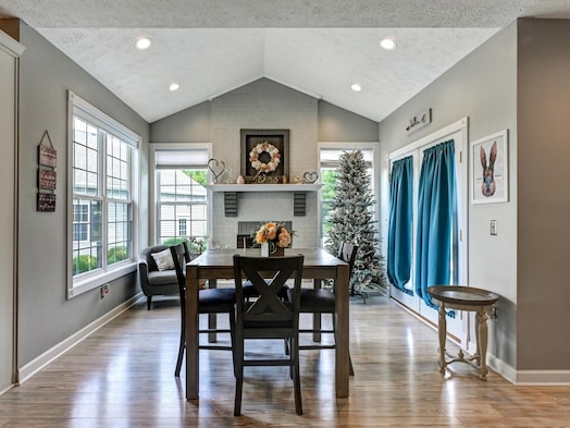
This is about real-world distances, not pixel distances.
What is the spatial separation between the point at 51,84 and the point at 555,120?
4.07 metres

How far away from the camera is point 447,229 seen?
4.17 m

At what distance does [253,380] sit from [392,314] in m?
2.60

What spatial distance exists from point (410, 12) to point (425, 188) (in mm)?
2283

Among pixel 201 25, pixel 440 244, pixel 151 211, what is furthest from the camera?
pixel 151 211

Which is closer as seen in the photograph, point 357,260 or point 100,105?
point 100,105

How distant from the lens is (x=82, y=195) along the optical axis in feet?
13.2

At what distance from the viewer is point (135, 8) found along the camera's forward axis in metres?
2.63

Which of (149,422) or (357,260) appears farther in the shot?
(357,260)

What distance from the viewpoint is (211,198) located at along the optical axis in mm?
6369

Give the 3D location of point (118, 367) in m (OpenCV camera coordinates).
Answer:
(-1.37, 1.26, 3.17)

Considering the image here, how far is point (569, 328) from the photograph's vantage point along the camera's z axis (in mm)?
3018

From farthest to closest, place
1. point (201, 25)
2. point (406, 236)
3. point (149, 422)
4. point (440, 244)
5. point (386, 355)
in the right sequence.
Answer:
point (406, 236), point (440, 244), point (386, 355), point (201, 25), point (149, 422)

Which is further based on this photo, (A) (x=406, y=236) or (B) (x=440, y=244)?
(A) (x=406, y=236)

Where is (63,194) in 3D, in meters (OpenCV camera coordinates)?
(-2.05, -0.18, 3.53)

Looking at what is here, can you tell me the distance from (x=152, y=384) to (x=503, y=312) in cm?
273

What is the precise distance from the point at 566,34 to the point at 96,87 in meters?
4.37

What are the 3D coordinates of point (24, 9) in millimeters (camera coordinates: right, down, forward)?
(-1833, -1439, 2665)

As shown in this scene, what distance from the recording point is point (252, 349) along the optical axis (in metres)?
3.62

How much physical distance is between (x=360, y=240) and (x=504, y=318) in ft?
9.43

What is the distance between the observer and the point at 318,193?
652 cm

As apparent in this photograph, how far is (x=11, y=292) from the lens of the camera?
109 inches

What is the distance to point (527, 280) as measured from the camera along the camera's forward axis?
3014 mm
